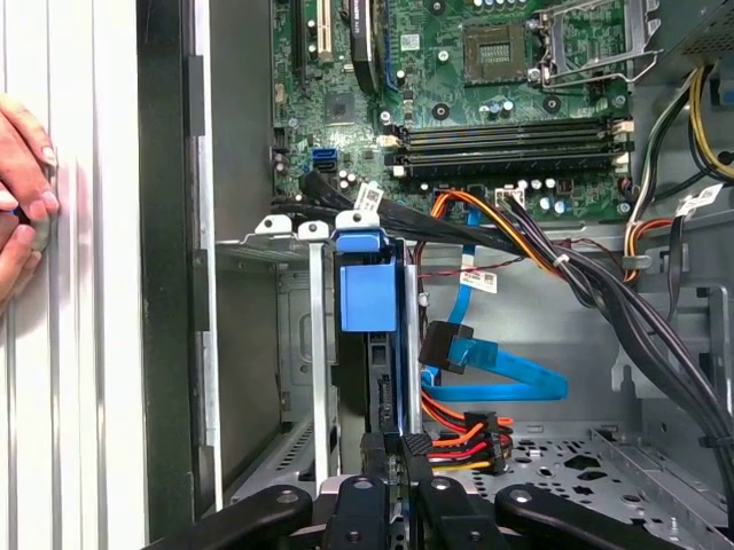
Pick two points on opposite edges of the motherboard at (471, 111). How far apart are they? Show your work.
Physical span ≈ 24.6 cm
Opposite edges: (274, 111), (630, 111)
Span in pixels = 630 - 274 = 356 px
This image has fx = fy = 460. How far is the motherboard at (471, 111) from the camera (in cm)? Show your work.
Distance = focal length × physical span / span in pixels = 460 × 24.6 / 356 = 31.8 cm
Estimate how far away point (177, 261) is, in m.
0.173
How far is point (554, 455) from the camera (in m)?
0.288
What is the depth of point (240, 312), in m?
0.265
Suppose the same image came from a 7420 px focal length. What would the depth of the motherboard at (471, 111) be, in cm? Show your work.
Distance = focal length × physical span / span in pixels = 7420 × 24.6 / 356 = 512.7 cm
